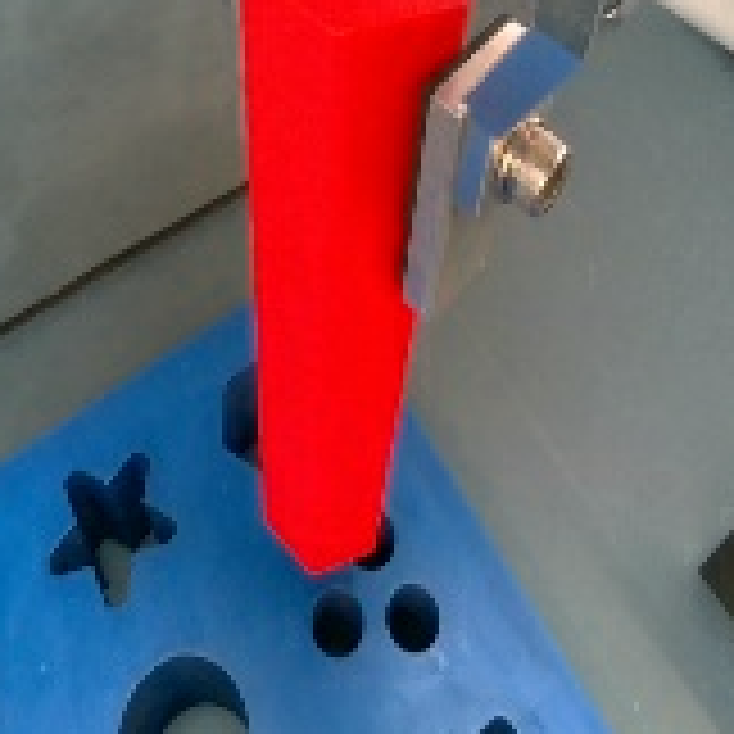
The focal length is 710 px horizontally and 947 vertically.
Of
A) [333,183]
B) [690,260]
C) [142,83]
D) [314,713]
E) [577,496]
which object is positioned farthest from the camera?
[690,260]

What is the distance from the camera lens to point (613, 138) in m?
0.434

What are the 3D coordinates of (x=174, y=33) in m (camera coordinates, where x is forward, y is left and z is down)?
(0.362, 0.101, -0.132)

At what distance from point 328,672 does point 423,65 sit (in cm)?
17.2

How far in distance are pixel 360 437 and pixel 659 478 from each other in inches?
8.42

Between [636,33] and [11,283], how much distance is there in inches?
16.00

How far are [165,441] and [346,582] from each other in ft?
0.269

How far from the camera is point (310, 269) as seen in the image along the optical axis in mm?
138

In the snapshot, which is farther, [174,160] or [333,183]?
[174,160]

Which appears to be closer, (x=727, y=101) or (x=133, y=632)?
(x=133, y=632)

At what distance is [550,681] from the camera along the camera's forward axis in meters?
0.245

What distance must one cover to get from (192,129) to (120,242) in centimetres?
6.0

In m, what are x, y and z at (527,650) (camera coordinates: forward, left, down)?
(0.250, -0.054, 0.072)

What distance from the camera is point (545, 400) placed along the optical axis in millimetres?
352

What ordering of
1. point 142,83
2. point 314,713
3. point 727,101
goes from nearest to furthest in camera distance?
point 314,713 < point 142,83 < point 727,101

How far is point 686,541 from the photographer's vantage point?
326 millimetres

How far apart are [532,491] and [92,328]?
0.731ft

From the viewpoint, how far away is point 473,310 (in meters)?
0.372

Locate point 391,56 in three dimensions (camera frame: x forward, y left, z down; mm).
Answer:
(111, -4, -37)

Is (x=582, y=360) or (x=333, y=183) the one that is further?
(x=582, y=360)

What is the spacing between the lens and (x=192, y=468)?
26.9 centimetres

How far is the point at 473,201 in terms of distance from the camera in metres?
0.114

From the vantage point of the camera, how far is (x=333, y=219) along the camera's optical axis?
127 mm
